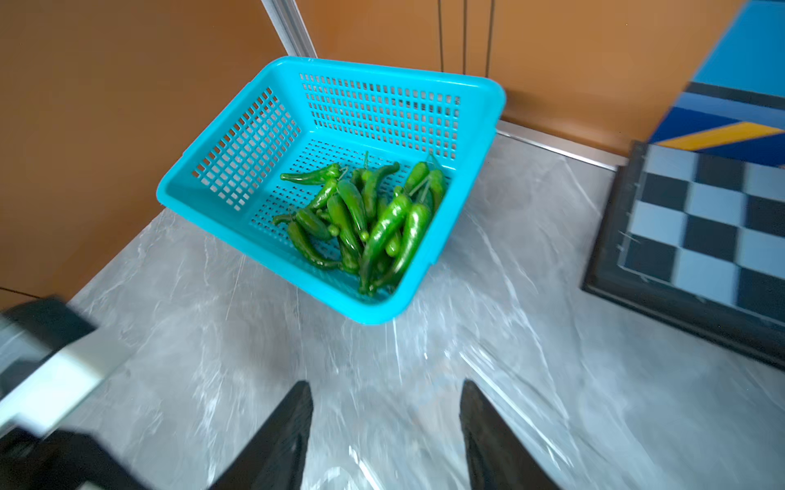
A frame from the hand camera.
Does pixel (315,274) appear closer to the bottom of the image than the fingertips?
Nope.
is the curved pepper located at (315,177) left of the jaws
Yep.
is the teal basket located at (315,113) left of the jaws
Yep.
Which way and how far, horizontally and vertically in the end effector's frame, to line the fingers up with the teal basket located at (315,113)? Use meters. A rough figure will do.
Move the gripper 0.12 meters left and 0.06 meters up.
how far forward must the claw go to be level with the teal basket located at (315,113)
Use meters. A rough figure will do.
About 0.43 meters.
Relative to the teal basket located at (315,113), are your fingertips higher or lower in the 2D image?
In the 2D image, the fingertips appear lower than the teal basket located at (315,113).
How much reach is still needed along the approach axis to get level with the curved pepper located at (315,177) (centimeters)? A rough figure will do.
It's 34 centimeters.
